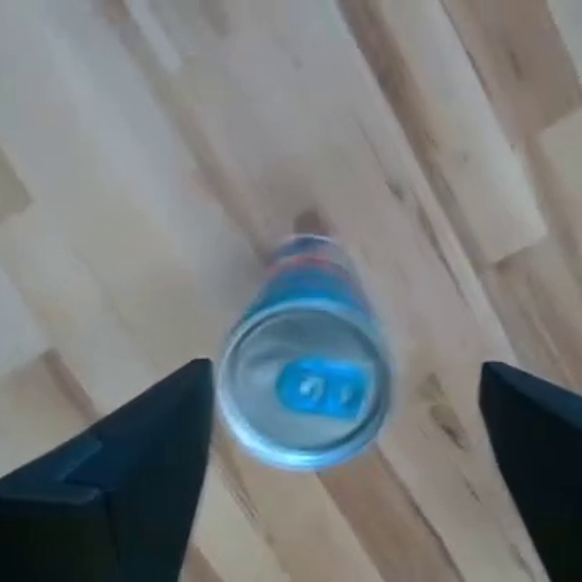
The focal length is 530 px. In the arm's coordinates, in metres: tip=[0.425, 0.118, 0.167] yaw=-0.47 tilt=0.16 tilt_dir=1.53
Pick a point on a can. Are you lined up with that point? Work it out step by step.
Can: pixel (306, 362)
Going straight down, the gripper lands at: (357, 331)
Offset right in the picture ≈ -0.014 m
Offset up in the picture ≈ -0.009 m
Picture right, in the arm's axes = (cos(yaw), sin(yaw)) = (cos(-0.47), sin(-0.47)) = (0.892, -0.453)
Picture up, in the arm's axes = (-sin(yaw), cos(yaw)) = (0.453, 0.892)
Move = offset right × picture right + offset up × picture up = -0.014 × (0.892, -0.453) + (-0.009) × (0.453, 0.892) = (-0.017, -0.002) m
Target = tip + move = (0.425, 0.118) + (-0.017, -0.002) = (0.408, 0.116) m
Distance to move = √((-0.017)² + (-0.002)²) = 0.017 m
Lined up (within 0.02 m)? 0.017 < 0.02, so yes
